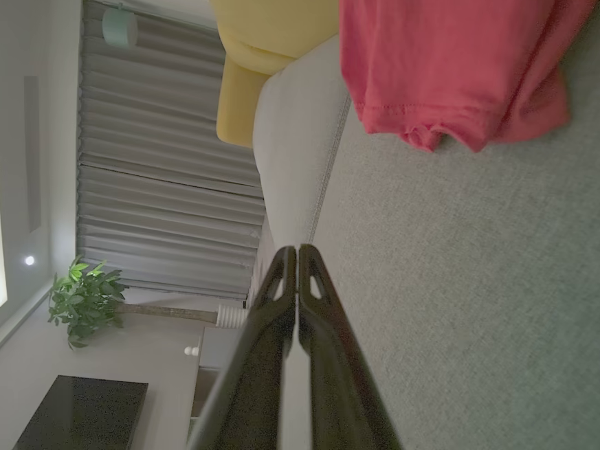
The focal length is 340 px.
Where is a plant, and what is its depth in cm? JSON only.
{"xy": [84, 298], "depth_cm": 310.1}
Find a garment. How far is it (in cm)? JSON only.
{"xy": [452, 45], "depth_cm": 15.2}
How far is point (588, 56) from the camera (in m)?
0.122
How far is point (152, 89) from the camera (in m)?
3.309
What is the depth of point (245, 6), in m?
0.799
